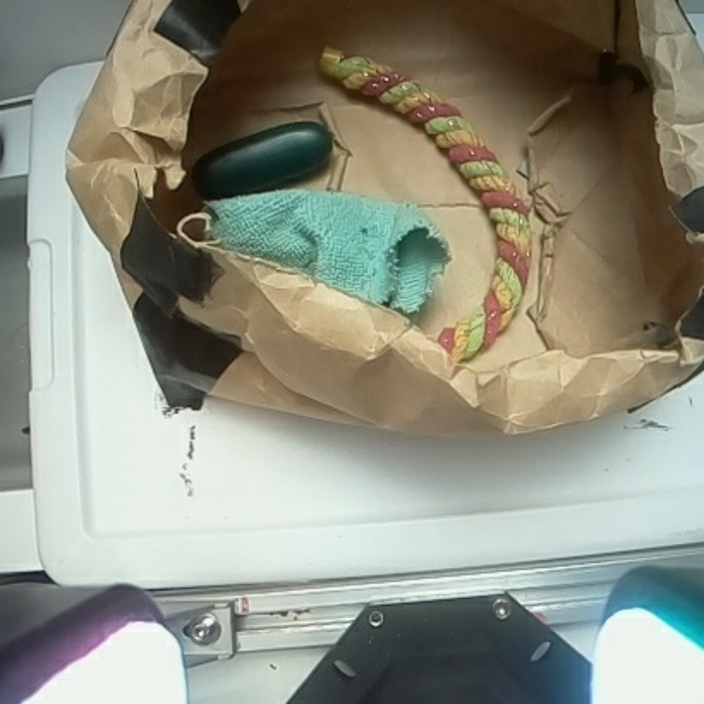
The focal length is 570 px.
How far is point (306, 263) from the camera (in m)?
0.254
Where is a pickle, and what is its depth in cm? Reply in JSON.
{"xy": [258, 158], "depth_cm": 28.9}
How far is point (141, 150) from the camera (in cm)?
20.3
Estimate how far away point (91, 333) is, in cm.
30.0
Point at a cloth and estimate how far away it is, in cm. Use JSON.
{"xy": [332, 239], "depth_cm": 25.4}
